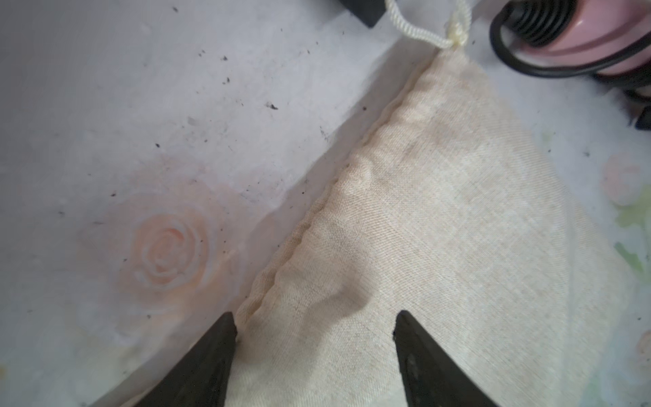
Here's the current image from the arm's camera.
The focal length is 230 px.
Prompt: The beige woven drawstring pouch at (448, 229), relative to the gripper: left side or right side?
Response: Right.

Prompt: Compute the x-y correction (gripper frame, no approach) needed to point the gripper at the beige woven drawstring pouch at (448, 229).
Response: Go 2.6 inches right and 0.9 inches up.

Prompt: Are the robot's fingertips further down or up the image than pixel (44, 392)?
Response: The robot's fingertips are further up in the image.

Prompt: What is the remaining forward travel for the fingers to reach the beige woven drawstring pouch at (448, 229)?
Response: Around 1.3 inches forward.

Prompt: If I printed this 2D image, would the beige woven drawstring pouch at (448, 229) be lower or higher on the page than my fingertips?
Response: In the 2D image, the beige woven drawstring pouch at (448, 229) appears higher than the fingertips.

